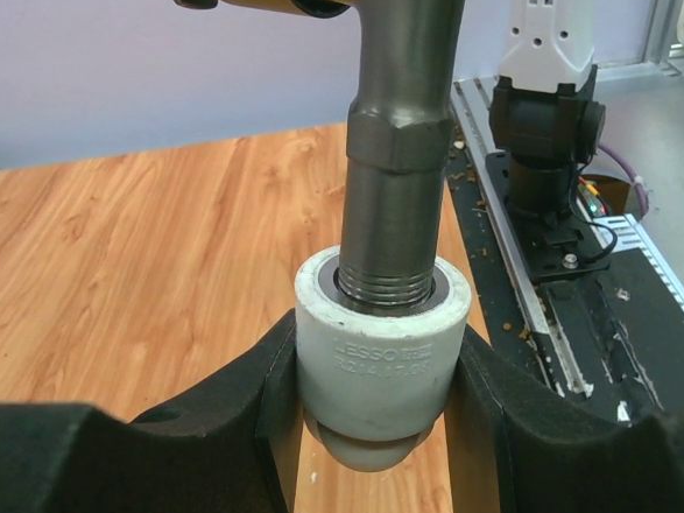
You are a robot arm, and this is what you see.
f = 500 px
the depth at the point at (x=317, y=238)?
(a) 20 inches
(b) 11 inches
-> a
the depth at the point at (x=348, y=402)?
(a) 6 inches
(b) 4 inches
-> b
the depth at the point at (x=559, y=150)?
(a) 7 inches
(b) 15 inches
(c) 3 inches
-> b
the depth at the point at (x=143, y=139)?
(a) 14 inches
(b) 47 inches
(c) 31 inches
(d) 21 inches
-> c
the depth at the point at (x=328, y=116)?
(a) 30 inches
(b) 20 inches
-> a
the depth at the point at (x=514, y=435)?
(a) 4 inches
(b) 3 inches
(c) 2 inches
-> b
